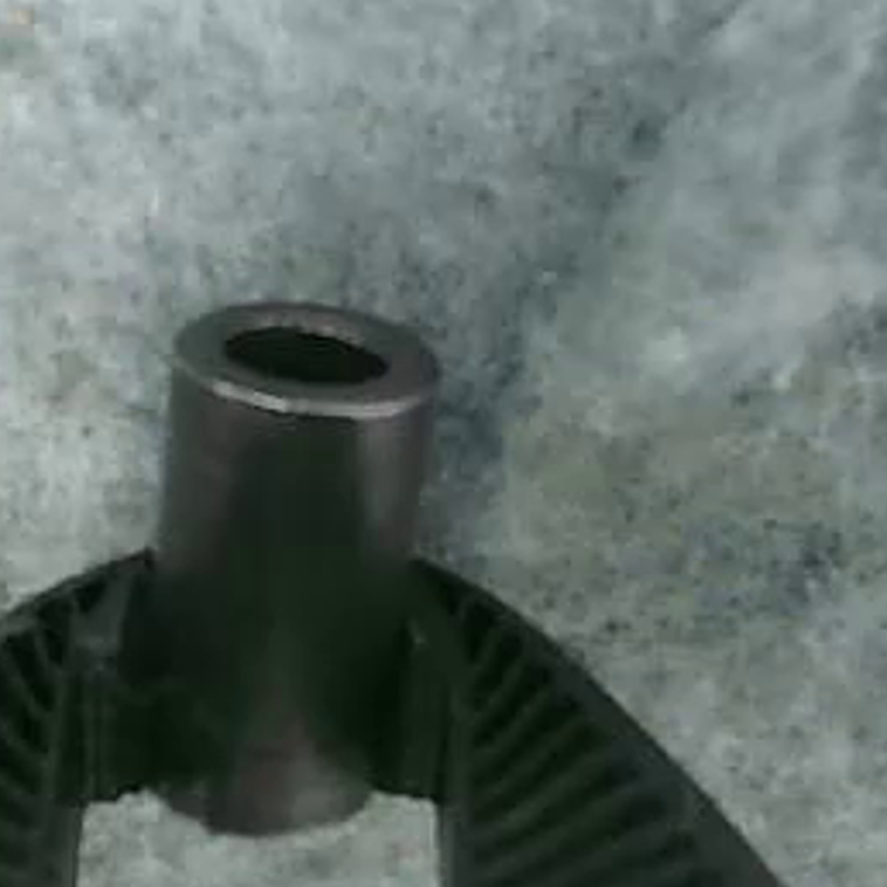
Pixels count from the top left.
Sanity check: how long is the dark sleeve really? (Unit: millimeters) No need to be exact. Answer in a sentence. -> Lengthwise, the dark sleeve comes in at around 39 mm.
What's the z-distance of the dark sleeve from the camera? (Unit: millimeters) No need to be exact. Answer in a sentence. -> The z-distance from the camera to the dark sleeve is 99 mm.
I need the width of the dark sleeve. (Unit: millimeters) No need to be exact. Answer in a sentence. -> To fit around the dark sleeve, the fingers should spread 17 mm.
